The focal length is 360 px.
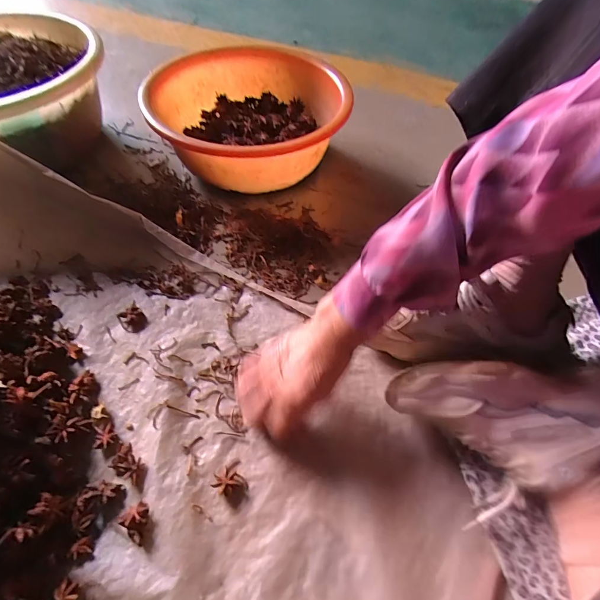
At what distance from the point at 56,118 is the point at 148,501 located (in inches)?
23.12

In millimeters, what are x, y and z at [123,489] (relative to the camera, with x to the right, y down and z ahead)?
(-176, 188, 347)

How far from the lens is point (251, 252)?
21.22 inches

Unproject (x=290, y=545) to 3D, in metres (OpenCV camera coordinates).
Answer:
(-0.009, 0.228, 0.326)

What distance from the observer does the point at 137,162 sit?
67.9cm

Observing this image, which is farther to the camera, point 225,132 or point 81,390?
point 225,132

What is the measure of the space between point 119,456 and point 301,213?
1.417 ft

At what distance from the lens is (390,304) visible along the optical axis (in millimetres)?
337

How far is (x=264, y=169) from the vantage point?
0.543 m

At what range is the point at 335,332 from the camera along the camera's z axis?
34.7 centimetres

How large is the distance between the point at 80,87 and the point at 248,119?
0.277 metres

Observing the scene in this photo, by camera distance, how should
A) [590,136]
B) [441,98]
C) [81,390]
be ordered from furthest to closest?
[441,98] → [81,390] → [590,136]

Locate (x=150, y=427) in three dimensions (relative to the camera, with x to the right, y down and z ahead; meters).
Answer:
(-0.161, 0.137, 0.379)

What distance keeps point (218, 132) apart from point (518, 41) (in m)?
0.471

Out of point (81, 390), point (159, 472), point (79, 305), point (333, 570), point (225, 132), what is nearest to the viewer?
point (333, 570)

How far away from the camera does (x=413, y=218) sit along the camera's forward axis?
0.323 meters

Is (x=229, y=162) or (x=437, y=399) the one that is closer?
(x=437, y=399)

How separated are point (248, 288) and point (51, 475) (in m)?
0.299

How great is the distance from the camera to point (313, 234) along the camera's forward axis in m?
0.555

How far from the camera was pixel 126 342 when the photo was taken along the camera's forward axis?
0.443 metres

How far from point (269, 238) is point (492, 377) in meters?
0.347

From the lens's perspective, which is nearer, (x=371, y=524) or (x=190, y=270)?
(x=371, y=524)

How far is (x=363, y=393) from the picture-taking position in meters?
0.420
